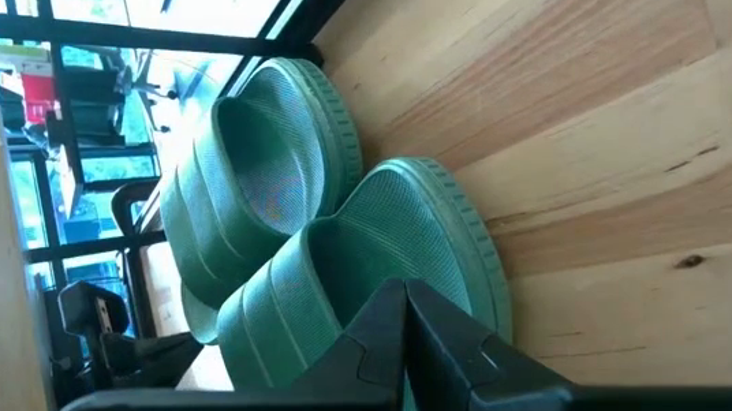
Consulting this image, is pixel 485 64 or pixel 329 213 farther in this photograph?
pixel 329 213

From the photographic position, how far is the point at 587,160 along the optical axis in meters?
0.13

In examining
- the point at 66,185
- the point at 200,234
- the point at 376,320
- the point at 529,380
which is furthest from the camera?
the point at 66,185

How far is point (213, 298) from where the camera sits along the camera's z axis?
24.8 centimetres

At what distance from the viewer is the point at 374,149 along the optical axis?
20.8 centimetres

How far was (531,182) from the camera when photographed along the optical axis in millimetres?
147

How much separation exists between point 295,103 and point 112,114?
375.2 cm

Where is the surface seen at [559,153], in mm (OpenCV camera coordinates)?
(60, -16, 138)

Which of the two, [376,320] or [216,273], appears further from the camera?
[216,273]

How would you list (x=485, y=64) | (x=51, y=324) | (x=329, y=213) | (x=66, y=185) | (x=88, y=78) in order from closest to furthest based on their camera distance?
(x=485, y=64), (x=329, y=213), (x=51, y=324), (x=66, y=185), (x=88, y=78)

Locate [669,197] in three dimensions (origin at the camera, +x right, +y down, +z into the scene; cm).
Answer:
(8.0, -0.2, 11.6)

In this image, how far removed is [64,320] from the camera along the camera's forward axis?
374mm

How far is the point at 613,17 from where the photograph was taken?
0.12m

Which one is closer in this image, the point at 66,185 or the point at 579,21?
the point at 579,21

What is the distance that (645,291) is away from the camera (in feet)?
0.40

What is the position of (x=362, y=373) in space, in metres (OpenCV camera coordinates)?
(0.000, 0.024, 0.061)

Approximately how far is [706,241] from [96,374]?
0.42 meters

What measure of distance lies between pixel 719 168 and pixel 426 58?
0.11m

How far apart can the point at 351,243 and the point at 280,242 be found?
4.3 cm

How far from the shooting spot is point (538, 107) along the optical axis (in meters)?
0.14

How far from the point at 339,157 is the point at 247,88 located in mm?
82

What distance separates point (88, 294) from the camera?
15.38 inches

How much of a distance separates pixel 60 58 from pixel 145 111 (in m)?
1.21
